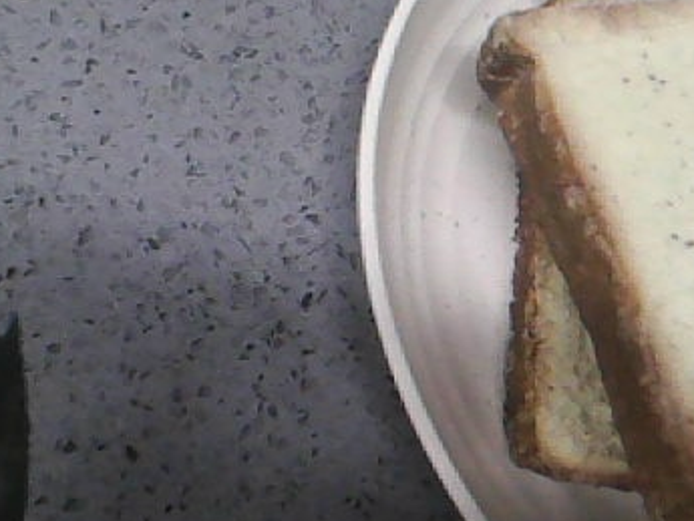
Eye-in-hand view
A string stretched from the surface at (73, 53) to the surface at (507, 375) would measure 11.2 centimeters.
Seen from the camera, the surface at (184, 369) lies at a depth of 19.3 centimeters.
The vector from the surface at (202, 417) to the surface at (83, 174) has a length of 5.4 centimeters.
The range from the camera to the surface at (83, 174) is 19.8 centimeters.
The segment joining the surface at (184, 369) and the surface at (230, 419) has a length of 1.3 centimeters.
